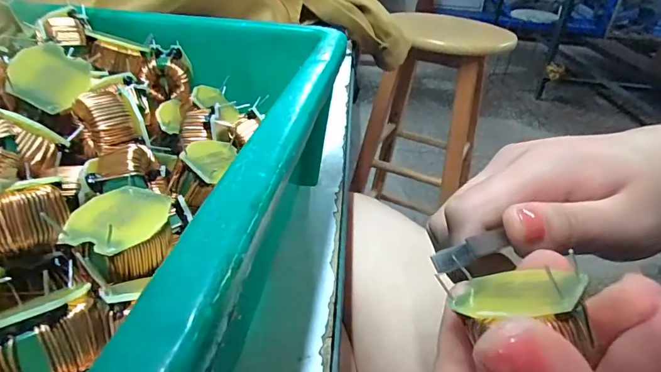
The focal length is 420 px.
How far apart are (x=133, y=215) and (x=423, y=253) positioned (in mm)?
287

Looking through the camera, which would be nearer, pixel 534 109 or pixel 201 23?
pixel 201 23

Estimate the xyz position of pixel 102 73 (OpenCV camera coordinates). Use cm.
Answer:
(-11.9, -5.9, 21.8)

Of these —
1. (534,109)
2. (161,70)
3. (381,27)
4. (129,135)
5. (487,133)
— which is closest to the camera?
(129,135)

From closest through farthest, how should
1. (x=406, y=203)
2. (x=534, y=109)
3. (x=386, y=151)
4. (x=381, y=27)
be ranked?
(x=381, y=27)
(x=386, y=151)
(x=406, y=203)
(x=534, y=109)

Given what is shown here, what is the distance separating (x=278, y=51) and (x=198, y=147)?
9.8 centimetres

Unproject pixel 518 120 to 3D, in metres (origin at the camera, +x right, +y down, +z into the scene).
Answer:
(1.031, -0.361, 2.296)

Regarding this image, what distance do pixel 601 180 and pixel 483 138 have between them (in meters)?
2.142

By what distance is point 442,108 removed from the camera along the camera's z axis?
255.3 cm

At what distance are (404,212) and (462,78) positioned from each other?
1.819ft

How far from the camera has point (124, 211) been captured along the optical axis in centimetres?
13.1

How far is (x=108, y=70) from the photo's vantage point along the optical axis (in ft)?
0.725

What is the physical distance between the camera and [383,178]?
48.32 inches

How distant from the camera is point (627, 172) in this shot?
160 mm

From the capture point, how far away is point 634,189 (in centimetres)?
15.7

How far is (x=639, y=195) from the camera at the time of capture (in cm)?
15.7

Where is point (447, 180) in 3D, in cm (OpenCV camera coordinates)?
(26.1, -1.3, 93.6)

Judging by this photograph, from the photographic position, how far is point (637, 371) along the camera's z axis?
93 mm

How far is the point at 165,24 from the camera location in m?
0.245

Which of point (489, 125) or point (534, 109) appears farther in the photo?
point (534, 109)

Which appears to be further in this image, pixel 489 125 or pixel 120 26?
pixel 489 125

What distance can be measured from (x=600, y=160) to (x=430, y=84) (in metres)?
2.618

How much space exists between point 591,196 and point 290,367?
0.129m
